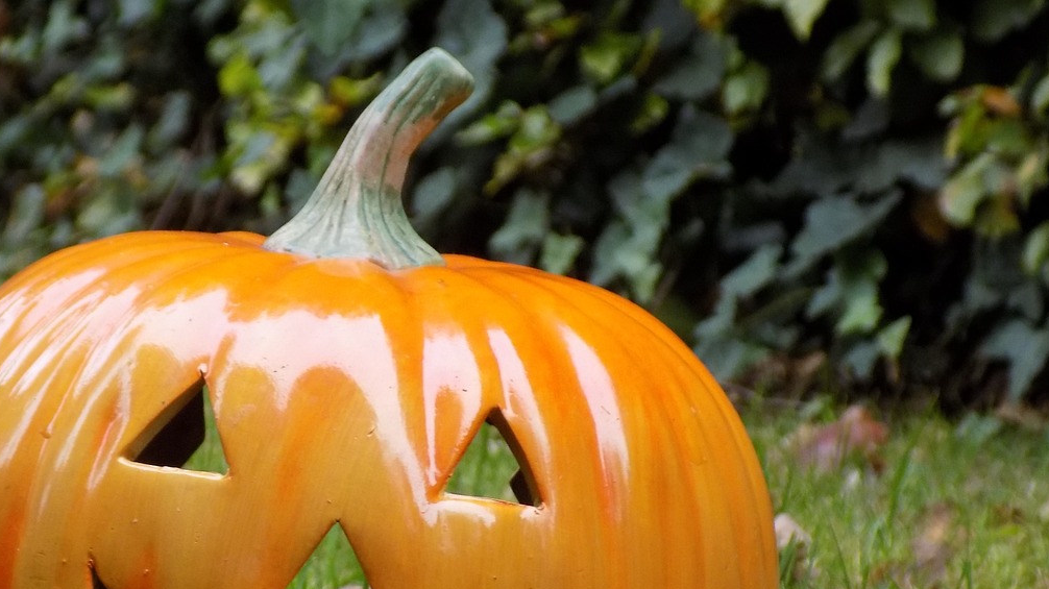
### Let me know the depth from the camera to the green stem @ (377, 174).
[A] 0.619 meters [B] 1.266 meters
[A] 0.619 meters

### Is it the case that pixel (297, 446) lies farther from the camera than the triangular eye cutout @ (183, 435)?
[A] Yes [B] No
[B] No

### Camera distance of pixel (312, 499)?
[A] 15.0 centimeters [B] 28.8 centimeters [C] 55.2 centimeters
[C] 55.2 centimeters

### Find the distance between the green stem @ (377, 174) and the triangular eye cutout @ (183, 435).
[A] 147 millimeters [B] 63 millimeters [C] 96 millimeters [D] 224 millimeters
[C] 96 millimeters

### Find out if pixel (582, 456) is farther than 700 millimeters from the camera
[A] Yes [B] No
[B] No

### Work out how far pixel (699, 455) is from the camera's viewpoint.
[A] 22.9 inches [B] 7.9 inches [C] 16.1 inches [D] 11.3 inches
[A] 22.9 inches

